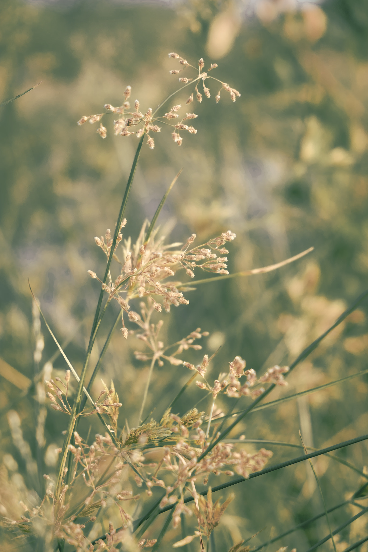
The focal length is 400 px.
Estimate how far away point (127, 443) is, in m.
0.171
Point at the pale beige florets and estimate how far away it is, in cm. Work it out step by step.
Pixel: (151, 116)
Endpoints: (98, 132), (225, 83)
Apparent span = sqrt((225 - 98)**2 + (132 - 83)**2) = 136 px
True span ~ 5.3 cm
Distance from the camera = focal length * true span / apparent span = 400 * 5.3 / 136 = 15.6 cm
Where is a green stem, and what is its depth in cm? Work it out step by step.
Pixel: (93, 328)
Endpoints: (55, 493), (143, 134)
Apparent span = sqrt((143 - 55)**2 + (493 - 134)**2) = 370 px
True span ~ 15.0 cm
Distance from the camera = focal length * true span / apparent span = 400 * 15.0 / 370 = 16.2 cm
